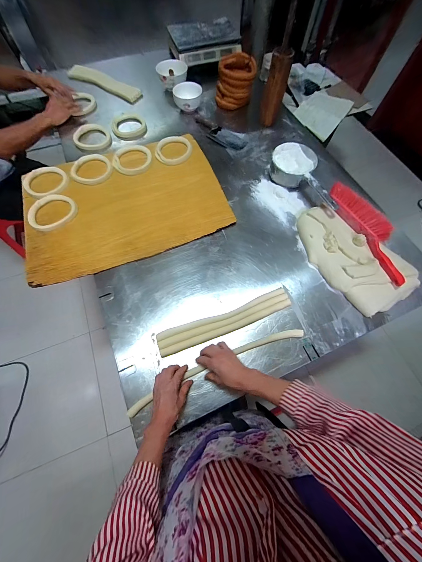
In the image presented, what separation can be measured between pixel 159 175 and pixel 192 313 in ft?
1.937

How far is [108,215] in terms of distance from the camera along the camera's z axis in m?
0.778

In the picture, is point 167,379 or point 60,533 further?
point 60,533

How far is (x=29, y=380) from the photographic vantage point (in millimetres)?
1314

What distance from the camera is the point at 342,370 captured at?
1.516 meters

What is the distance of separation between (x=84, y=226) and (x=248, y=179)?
0.644 metres

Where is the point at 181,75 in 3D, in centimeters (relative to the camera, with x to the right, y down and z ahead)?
(-14.9, -102.6, 106.7)

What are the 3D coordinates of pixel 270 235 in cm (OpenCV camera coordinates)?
(21.2, -16.2, 76.1)

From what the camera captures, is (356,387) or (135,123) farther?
(356,387)

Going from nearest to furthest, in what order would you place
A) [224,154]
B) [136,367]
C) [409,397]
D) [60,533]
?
[136,367] → [224,154] → [60,533] → [409,397]

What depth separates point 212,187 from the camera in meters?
0.838

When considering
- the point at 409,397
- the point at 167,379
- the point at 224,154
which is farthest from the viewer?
the point at 409,397

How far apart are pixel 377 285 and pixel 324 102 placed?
1331mm

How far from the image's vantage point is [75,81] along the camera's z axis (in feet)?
3.866

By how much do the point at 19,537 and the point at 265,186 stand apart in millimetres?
2265

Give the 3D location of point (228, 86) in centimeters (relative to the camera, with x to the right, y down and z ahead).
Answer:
(8.3, -91.1, 100.6)

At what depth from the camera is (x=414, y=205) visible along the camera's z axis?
197.0 centimetres

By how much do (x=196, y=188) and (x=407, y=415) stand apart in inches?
75.24

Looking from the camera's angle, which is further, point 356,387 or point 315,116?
point 356,387

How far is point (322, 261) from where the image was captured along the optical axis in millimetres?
692

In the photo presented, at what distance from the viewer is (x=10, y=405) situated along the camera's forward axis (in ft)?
4.366

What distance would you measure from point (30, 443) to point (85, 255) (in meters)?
1.279

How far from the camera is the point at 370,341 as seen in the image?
1452 mm
